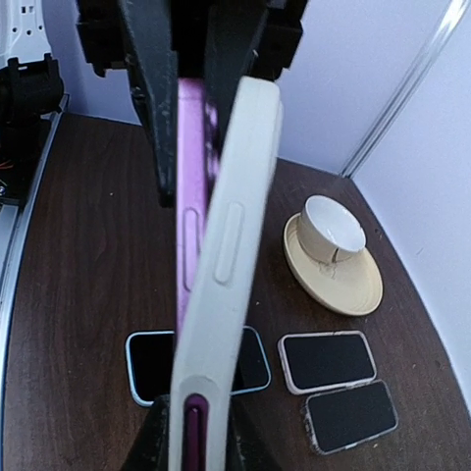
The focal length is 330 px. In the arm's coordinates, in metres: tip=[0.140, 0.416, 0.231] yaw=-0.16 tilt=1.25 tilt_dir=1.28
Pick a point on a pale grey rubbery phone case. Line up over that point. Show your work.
Pale grey rubbery phone case: at (205, 360)
Going straight down, the gripper lands at: (115, 468)
Gap right in the image ≈ -0.015 m (as if seen from straight overhead; perspective puts the point's pixel right of the landing spot)
Gap up in the image ≈ -0.002 m
Image right, in the arm's axes = (cos(yaw), sin(yaw)) = (cos(-0.16), sin(-0.16)) = (0.987, -0.159)
Image up, in the arm's axes = (-sin(yaw), cos(yaw)) = (0.159, 0.987)
Move = gap right * image right + gap up * image up = -0.015 * (0.987, -0.159) + (-0.002) * (0.159, 0.987) = (-0.015, 0.000) m
Target = tip + move = (0.140, 0.416) + (-0.015, 0.000) = (0.125, 0.416) m
Distance to move = sqrt((-0.015)^2 + 0.000^2) = 0.015 m
Lined up before the move (within 0.02 m)? 0.015 < 0.02, so yes
